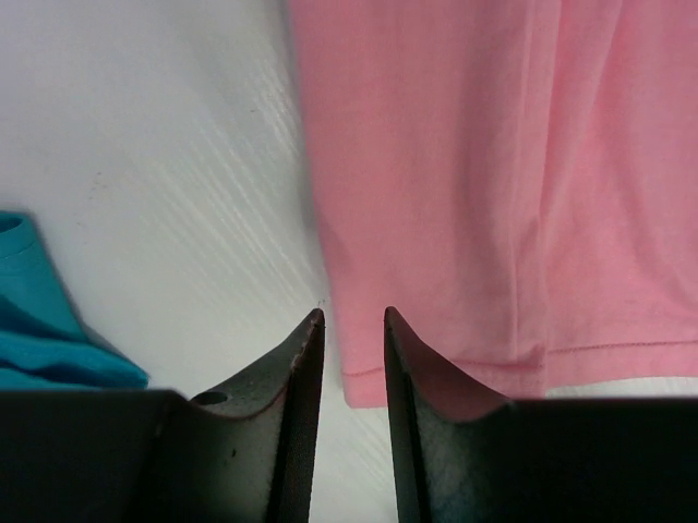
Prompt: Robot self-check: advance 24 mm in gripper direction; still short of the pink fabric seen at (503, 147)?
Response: yes

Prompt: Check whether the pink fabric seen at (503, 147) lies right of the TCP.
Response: yes

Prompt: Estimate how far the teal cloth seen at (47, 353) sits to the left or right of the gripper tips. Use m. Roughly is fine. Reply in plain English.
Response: I need to move sideways to line up with the teal cloth seen at (47, 353), and the move is 0.14 m left.

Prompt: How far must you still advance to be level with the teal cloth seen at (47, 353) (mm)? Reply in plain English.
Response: Counting only the direction the gripper points, the teal cloth seen at (47, 353) is ahead of the jaw tips by 14 mm.

